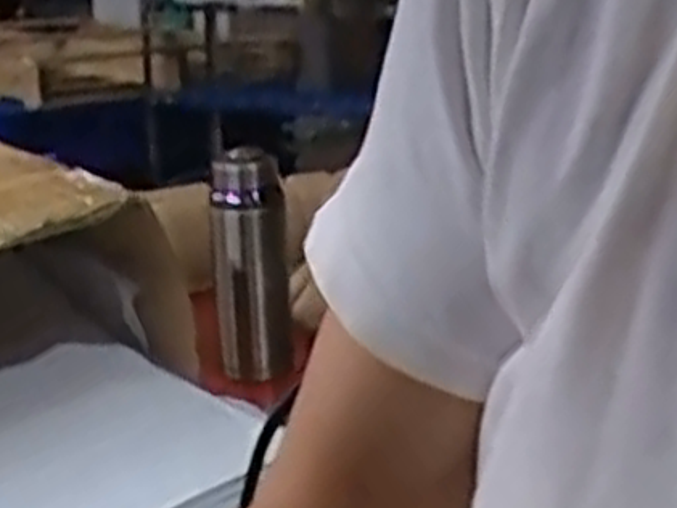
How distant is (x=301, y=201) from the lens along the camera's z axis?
61.56 inches

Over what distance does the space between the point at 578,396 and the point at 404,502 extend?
101mm

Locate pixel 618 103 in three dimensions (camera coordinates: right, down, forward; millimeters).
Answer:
(55, -29, 239)

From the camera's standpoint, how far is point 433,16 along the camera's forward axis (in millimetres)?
273

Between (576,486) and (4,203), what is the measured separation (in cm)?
61.1

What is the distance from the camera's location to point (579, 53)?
9.51 inches

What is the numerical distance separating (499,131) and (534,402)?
5.8 cm

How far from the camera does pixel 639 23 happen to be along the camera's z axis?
0.773 ft

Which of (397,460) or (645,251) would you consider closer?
(645,251)

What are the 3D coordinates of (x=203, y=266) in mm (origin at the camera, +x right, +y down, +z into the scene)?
(-156, 14, 1372)

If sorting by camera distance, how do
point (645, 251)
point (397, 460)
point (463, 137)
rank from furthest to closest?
1. point (397, 460)
2. point (463, 137)
3. point (645, 251)

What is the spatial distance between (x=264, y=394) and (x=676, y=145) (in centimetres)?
96.8

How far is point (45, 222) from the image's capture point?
2.531ft

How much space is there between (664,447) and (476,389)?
0.228ft

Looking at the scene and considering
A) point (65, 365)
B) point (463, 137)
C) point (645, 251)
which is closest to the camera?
point (645, 251)

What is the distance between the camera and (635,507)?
0.243 meters

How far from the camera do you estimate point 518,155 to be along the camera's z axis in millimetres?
253

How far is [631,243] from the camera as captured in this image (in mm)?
234

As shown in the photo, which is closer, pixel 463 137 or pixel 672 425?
pixel 672 425

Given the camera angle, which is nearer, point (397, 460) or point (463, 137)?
point (463, 137)

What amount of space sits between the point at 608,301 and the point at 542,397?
1.15 inches

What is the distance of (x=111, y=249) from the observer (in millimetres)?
845

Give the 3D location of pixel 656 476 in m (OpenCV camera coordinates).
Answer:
(0.062, 0.044, 0.239)
